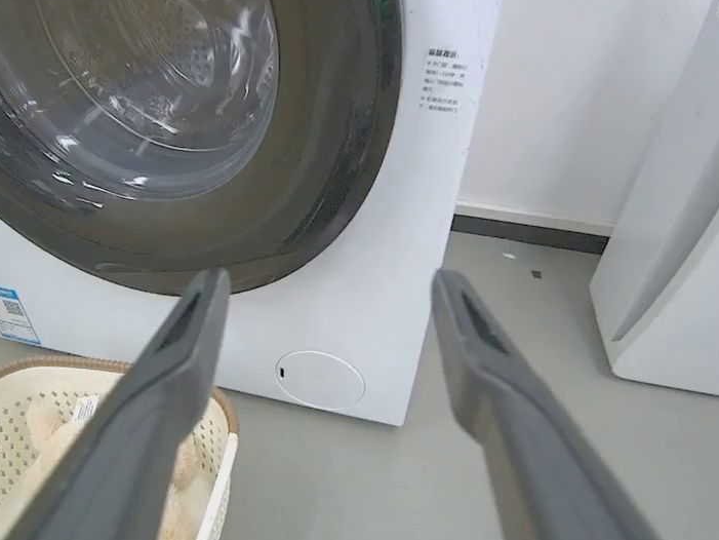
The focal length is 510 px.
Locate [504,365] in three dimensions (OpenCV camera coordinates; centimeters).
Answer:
(2.4, 1.6, 8.7)

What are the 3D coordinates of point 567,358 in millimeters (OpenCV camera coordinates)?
(325, 138, 820)

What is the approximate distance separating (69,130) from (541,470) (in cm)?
57.0

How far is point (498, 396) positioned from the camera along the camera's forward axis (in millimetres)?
81

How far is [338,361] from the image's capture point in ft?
1.967

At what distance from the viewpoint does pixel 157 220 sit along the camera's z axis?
1.576 feet

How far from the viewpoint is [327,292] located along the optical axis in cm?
53.5

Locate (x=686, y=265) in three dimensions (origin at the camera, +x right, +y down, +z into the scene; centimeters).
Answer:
(39.7, -0.6, 64.0)

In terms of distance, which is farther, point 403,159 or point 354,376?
point 354,376

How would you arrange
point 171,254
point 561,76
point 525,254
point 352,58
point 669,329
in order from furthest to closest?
1. point 525,254
2. point 561,76
3. point 669,329
4. point 171,254
5. point 352,58

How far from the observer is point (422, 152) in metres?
0.420

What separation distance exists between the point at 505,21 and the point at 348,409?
2.078 ft

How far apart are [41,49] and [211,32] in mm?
184

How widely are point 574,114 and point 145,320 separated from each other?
2.467 ft

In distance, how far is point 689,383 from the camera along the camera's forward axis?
2.481 feet

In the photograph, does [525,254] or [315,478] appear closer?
[315,478]

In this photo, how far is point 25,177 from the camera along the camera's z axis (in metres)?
0.485

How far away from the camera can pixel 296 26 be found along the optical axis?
344mm

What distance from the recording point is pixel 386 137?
36.8 centimetres

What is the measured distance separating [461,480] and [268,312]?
0.323 metres

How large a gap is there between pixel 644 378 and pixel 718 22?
0.480m

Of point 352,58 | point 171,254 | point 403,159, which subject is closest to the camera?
point 352,58

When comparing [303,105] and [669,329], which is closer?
[303,105]
